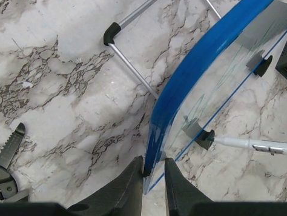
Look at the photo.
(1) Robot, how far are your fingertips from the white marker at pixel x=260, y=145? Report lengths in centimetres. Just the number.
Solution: 10
